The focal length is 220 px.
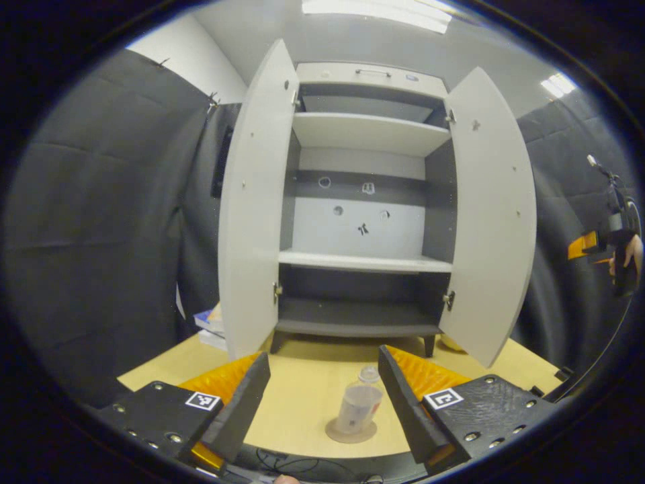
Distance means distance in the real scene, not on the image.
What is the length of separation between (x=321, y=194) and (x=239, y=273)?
0.55 metres

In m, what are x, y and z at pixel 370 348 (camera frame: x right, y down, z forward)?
(0.152, 0.375, 0.582)

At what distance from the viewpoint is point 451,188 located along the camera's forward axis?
53.9 centimetres

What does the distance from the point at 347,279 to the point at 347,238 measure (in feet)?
0.57

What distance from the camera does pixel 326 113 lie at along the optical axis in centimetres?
52.0

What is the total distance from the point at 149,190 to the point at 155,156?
20.4 centimetres

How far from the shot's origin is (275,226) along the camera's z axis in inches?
18.92

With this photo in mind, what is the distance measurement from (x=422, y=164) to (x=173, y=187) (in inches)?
46.80

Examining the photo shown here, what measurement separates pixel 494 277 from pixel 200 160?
4.661 ft

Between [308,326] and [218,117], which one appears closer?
[308,326]

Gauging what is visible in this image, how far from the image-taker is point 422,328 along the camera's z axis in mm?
500

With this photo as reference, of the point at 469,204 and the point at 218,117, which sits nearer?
the point at 469,204

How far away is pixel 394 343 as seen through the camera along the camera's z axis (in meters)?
0.61

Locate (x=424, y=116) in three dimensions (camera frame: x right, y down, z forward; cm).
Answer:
(41.9, -58.1, 66.3)

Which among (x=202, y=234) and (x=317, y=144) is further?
(x=202, y=234)

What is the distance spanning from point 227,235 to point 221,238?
0.01 metres

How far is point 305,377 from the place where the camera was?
1.432 ft

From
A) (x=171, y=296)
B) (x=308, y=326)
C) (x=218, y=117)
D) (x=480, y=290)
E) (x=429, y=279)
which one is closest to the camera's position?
(x=480, y=290)

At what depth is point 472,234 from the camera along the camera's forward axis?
429mm

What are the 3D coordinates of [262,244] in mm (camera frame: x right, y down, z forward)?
(-118, 5, 409)

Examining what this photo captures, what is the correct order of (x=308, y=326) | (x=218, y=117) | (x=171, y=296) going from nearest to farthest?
1. (x=308, y=326)
2. (x=171, y=296)
3. (x=218, y=117)

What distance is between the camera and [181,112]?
2.703 ft

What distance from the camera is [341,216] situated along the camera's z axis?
30.93 inches
